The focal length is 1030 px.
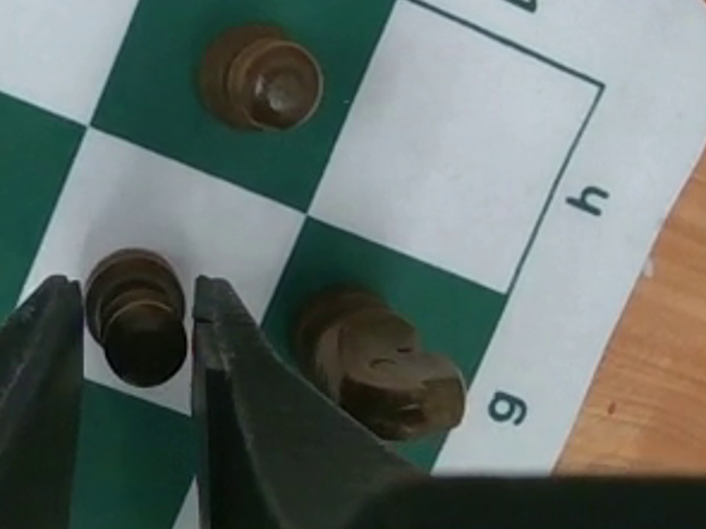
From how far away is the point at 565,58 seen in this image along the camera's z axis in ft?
0.558

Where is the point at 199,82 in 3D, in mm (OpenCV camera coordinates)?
(-23, -27, 150)

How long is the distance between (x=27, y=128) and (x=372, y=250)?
2.28 inches

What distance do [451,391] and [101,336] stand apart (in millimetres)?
47

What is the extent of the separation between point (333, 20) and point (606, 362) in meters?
0.076

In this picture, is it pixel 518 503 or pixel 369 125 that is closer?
pixel 518 503

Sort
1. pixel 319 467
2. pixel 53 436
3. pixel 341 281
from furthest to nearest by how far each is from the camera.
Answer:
pixel 341 281 → pixel 53 436 → pixel 319 467

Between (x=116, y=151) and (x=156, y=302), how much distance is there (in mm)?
26

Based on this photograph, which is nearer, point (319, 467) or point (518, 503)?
point (518, 503)

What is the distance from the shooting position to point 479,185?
0.562ft

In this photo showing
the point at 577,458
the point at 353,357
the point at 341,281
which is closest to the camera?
the point at 353,357

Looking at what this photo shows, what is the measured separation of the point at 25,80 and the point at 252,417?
78 millimetres

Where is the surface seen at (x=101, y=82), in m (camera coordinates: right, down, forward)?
(-0.038, -0.027, 0.150)

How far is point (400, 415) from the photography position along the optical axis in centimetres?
13.6

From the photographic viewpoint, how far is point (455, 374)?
0.139 m

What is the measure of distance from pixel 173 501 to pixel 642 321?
0.085 metres

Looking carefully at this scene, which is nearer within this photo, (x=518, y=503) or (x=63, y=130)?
(x=518, y=503)

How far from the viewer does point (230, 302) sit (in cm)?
13.2

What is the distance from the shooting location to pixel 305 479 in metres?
0.078

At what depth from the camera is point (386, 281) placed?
0.559ft

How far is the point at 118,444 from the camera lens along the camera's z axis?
0.537ft

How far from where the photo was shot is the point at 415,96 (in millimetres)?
165

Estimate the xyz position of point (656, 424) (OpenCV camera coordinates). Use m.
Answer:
(0.051, 0.027, 0.192)
